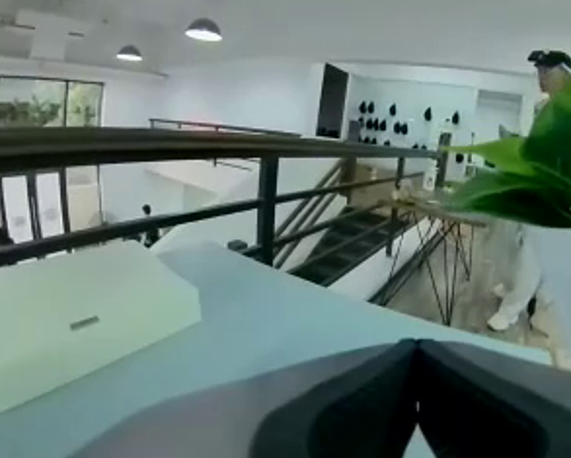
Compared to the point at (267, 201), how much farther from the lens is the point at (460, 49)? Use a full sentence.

How much farther the point at (460, 49) is than the point at (267, 201) from the camera: 1.58 m.

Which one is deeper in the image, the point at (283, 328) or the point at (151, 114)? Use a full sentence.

In this photo, of the point at (151, 114) and the point at (283, 328), the more distant one is the point at (151, 114).

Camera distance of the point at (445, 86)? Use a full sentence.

In camera coordinates, the point at (445, 86) has a depth of 4.45 m.

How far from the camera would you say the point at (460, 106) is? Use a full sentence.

The range from the camera to the point at (460, 106) is 4.34 m.

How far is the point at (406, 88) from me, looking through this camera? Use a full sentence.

The picture puts the point at (406, 88) at a depth of 4.94 m.

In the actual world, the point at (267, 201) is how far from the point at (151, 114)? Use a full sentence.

The estimated distance from the point at (151, 114) to the point at (267, 201) is 7.39 m.

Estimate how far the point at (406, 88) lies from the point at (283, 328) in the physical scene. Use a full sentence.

In the real scene, the point at (283, 328) and the point at (406, 88) are separated by 5.74 m, point to point.

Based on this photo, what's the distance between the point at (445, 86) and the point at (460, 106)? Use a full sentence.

Measured point to point, the point at (445, 86) and the point at (460, 106) are 0.49 m apart.

